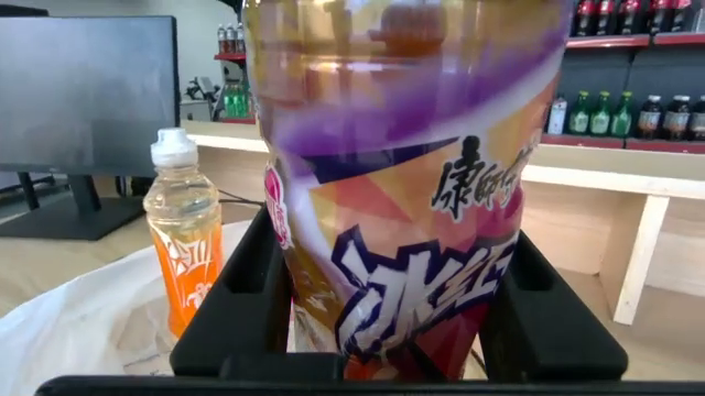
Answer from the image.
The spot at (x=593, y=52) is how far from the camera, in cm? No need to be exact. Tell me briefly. Looking through the camera, the spot at (x=593, y=52) is about 163 centimeters away.
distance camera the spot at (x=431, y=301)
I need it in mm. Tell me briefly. The distance between the lens and the spot at (x=431, y=301) is 75 millimeters.
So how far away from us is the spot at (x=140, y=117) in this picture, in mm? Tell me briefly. The spot at (x=140, y=117) has a depth from the camera of 620 millimeters.
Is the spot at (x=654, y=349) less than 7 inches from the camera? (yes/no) no
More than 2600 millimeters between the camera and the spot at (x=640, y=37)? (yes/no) no
